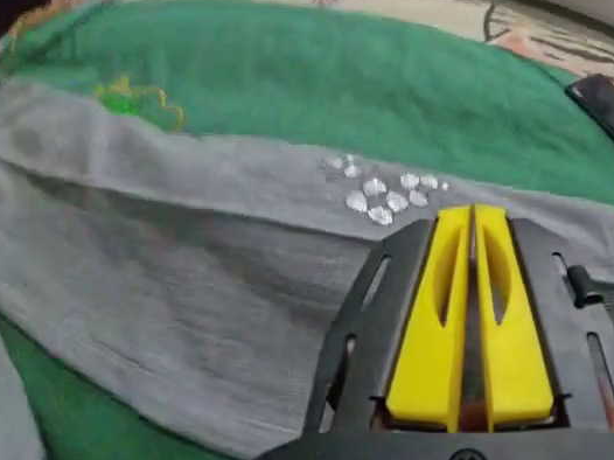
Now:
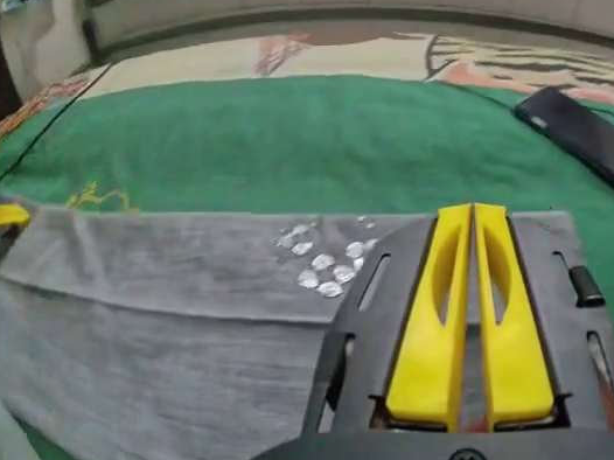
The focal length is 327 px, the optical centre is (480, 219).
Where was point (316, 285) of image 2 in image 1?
[365, 209]
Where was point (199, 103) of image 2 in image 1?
[254, 18]
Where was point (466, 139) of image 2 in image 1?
[520, 104]
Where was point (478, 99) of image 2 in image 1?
[533, 70]
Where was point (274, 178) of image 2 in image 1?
[332, 100]
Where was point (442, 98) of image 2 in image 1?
[501, 62]
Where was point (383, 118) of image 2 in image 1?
[444, 68]
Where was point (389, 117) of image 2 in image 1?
[450, 68]
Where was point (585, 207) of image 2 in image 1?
out of view
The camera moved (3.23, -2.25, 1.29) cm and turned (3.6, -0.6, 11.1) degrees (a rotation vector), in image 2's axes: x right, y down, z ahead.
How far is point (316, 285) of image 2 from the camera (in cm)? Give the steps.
Same point in image 1: (365, 209)
Lens distortion: too large to triangulate
Depth ≈ 18.4 cm
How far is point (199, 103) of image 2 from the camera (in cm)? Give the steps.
Same point in image 1: (254, 18)
Lens distortion: too large to triangulate
Depth ≈ 27.8 cm
